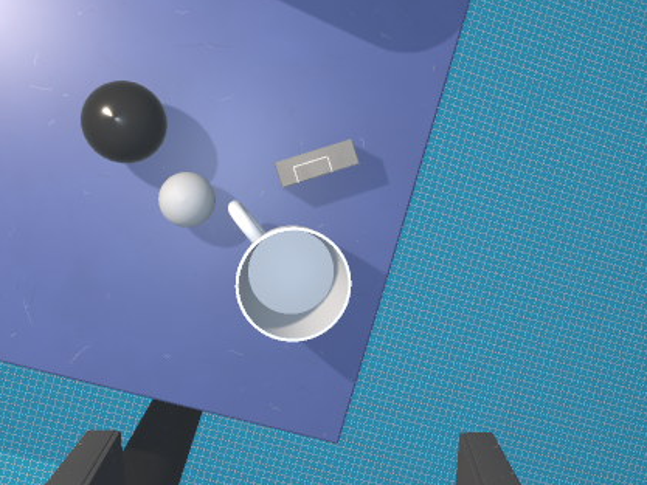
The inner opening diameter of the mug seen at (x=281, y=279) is 0.073 m.
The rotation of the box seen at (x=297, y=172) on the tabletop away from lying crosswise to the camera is 18°.
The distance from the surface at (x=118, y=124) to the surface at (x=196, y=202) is 0.071 m.
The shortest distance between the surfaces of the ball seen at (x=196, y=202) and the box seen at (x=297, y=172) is 0.048 m.
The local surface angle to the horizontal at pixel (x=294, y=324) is 86°.
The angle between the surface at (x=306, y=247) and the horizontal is 0°.
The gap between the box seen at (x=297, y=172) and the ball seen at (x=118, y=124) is 0.078 m.
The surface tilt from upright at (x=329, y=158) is 90°.
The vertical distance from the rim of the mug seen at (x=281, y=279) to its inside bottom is 0.061 m.
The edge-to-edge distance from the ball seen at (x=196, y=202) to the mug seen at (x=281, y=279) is 0.013 m.
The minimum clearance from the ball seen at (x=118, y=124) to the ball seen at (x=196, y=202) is 0.019 m.
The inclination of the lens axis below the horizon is 83°.
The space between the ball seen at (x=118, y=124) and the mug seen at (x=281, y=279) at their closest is 0.063 m.
